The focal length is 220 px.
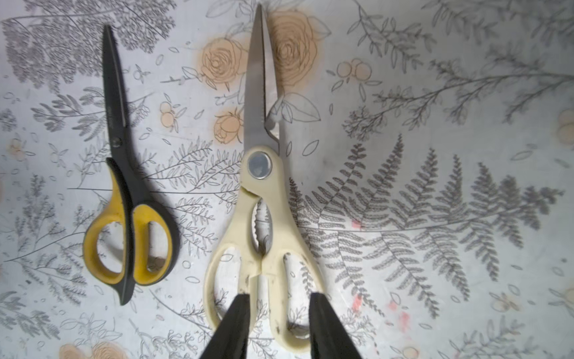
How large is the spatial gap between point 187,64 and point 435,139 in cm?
16.0

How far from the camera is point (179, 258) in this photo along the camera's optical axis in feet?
0.535

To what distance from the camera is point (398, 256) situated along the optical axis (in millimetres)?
137

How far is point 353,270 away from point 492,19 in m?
0.147

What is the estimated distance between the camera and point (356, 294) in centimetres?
14.3

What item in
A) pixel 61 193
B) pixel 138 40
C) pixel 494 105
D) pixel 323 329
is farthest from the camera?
pixel 61 193

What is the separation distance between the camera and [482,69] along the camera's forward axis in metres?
0.122

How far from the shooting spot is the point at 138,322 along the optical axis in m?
0.174

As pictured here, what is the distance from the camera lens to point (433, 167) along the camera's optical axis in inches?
5.09

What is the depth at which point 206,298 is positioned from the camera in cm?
15.2

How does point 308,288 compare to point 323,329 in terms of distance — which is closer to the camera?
point 323,329

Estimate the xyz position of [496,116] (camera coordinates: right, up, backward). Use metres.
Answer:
(0.111, 0.031, -0.123)

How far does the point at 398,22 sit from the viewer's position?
4.95 inches

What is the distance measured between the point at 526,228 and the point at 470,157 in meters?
0.046

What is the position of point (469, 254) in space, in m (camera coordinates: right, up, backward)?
(0.103, -0.039, -0.130)

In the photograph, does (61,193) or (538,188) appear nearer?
(538,188)

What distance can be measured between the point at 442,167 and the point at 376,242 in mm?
54

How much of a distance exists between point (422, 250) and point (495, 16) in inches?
4.78

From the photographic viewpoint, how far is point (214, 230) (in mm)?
156

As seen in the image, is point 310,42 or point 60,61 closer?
point 310,42

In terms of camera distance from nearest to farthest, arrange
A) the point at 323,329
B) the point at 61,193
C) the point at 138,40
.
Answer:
the point at 323,329
the point at 138,40
the point at 61,193

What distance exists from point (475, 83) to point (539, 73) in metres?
0.028

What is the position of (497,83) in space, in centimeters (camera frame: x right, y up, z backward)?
(11.0, 4.7, -12.1)
